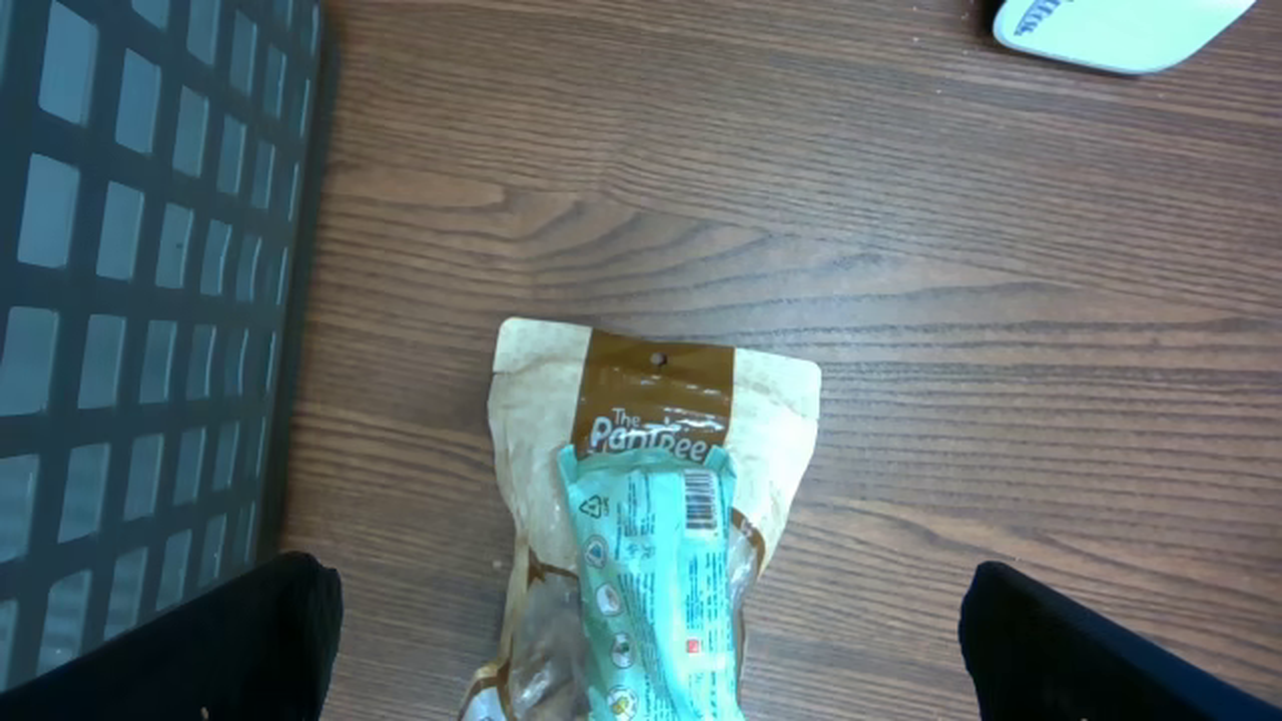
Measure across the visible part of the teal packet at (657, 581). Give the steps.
True span ≈ 6.1 cm
Opposite edges: (578, 584), (727, 580)
Span in pixels = √((727 − 578)² + (584 − 580)²) = 149 px
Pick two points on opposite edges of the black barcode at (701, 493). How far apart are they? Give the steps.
True span ≈ 2.5 cm
Opposite edges: (701, 469), (701, 529)
Span in pixels = 529 − 469 = 60 px
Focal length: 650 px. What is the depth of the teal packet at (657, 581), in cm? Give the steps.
Depth = focal length × true span ÷ span in pixels = 650 × 6.1 ÷ 149 = 26.6 cm
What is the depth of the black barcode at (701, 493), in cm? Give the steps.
Depth = focal length × true span ÷ span in pixels = 650 × 2.5 ÷ 60 = 27.1 cm
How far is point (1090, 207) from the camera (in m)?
0.313
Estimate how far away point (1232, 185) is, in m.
0.312
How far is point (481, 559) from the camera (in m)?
0.316
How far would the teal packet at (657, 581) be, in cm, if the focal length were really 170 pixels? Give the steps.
Depth = focal length × true span ÷ span in pixels = 170 × 6.1 ÷ 149 = 7.0 cm
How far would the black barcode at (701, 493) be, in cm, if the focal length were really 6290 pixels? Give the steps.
Depth = focal length × true span ÷ span in pixels = 6290 × 2.5 ÷ 60 = 262.1 cm
